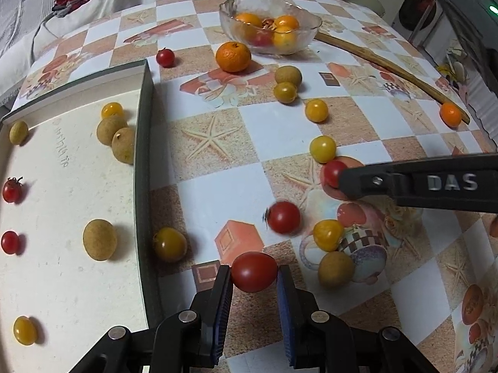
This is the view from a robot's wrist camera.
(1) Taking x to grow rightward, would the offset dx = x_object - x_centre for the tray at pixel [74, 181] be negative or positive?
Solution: negative
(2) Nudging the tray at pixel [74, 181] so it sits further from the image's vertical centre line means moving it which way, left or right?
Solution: left
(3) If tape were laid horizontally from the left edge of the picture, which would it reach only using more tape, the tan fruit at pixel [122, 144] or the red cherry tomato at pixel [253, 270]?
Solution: the red cherry tomato
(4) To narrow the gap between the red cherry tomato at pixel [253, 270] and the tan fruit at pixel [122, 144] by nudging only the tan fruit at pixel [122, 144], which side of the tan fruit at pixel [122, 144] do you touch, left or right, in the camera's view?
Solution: left
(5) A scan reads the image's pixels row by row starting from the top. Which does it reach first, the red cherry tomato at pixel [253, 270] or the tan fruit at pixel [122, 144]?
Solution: the tan fruit
